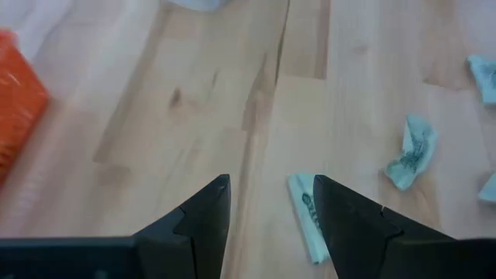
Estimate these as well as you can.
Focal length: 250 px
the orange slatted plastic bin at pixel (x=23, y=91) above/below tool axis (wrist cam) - up: 0.027 metres
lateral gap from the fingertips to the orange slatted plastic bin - left: 0.181 metres
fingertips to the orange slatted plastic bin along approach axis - 0.091 metres
